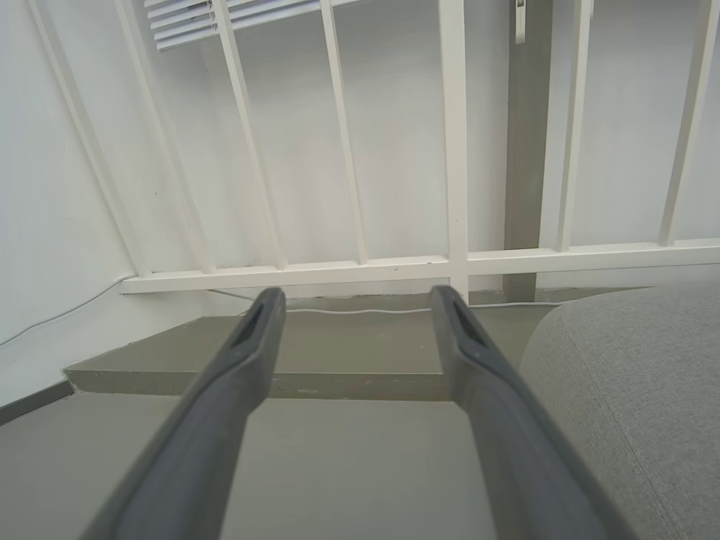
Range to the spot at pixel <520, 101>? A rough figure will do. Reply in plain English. The camera is separated from the spot at pixel <520, 101> by 31 in.
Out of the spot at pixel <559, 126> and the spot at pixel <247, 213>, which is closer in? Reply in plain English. From the camera's viewpoint, the closer of the spot at pixel <559, 126> and the spot at pixel <247, 213> is the spot at pixel <559, 126>.
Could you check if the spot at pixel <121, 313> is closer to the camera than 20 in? no
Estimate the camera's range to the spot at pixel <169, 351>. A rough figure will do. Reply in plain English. The distance from the camera to the spot at pixel <169, 351> comes out to 37 in.
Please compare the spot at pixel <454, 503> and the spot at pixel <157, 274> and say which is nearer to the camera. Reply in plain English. Checking the spot at pixel <454, 503> against the spot at pixel <157, 274>, the one with less depth is the spot at pixel <454, 503>.
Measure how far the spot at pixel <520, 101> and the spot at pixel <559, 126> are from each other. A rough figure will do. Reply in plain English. The Euclidean distance from the spot at pixel <520, 101> to the spot at pixel <559, 126> measures 4 in.
